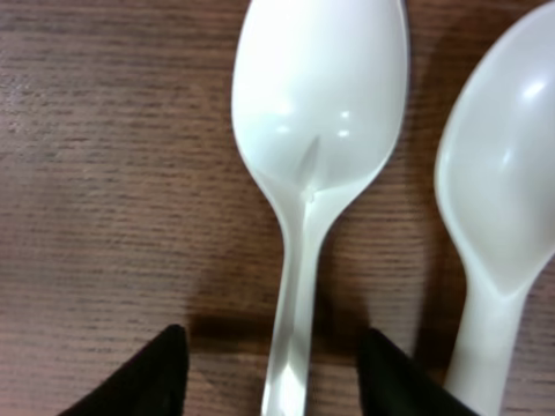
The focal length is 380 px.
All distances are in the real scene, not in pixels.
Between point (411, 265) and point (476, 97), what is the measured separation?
0.135 feet

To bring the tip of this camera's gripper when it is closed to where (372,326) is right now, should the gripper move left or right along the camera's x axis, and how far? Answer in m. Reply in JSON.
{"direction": "right", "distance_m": 0.026}

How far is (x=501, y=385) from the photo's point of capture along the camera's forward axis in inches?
3.49

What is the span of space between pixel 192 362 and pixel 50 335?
0.040m

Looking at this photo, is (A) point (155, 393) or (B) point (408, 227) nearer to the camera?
(A) point (155, 393)

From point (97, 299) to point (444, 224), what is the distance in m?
0.090

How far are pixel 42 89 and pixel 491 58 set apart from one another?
0.098m

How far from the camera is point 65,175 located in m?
0.091

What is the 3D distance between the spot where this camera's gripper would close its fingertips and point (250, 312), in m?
0.009

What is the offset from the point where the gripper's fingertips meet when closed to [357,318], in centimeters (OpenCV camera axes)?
(2.2, -0.6, 0.1)

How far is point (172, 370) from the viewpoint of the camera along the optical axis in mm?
80

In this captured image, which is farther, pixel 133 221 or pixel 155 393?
pixel 133 221

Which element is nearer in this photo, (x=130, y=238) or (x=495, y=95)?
(x=495, y=95)

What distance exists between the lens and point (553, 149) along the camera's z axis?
7.6 cm

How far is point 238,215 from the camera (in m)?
0.092

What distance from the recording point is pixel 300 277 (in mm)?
88

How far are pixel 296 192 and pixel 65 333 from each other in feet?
0.243

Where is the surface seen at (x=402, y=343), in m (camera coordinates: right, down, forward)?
(0.032, 0.035, 0.097)

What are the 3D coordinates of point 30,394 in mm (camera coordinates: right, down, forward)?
(-70, 53, 105)

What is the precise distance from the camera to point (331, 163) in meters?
0.082

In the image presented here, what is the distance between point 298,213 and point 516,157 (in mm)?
46

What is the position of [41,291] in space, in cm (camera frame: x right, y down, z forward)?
(-6.3, 2.2, 9.8)

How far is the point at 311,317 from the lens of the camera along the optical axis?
9.2cm

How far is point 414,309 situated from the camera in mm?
95
